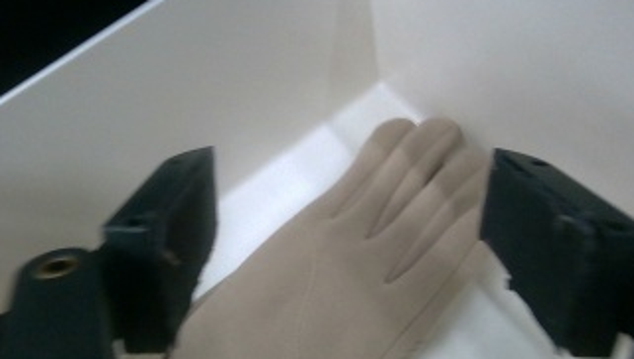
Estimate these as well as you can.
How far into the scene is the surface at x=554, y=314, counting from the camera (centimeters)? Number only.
7.8
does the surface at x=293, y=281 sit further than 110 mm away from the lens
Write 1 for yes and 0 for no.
1
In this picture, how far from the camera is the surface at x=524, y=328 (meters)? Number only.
0.215
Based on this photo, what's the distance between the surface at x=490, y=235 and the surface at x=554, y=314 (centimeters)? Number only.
2.4
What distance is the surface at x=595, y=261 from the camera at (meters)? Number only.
0.069
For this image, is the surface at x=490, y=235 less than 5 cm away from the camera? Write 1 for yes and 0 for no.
0
